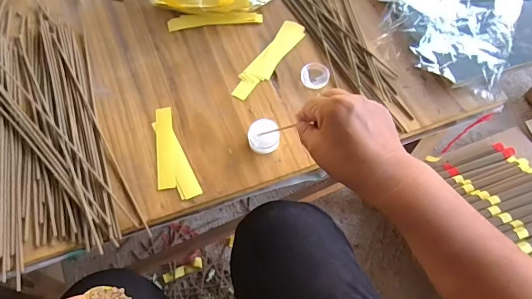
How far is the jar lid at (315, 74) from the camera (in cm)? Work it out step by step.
Opposite edges: (300, 76), (330, 76)
Physical size ~ 4.0 cm
Size in the image = 330 - 300 = 30 px
Focal length ~ 370 px
Distance = focal length * physical size / size in the image = 370 * 4.0 / 30 = 49.3 cm
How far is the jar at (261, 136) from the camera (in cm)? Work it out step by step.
Opposite edges: (263, 118), (263, 154)
Physical size ~ 4.4 cm
Size in the image = 154 - 118 = 36 px
Distance = focal length * physical size / size in the image = 370 * 4.4 / 36 = 45.2 cm
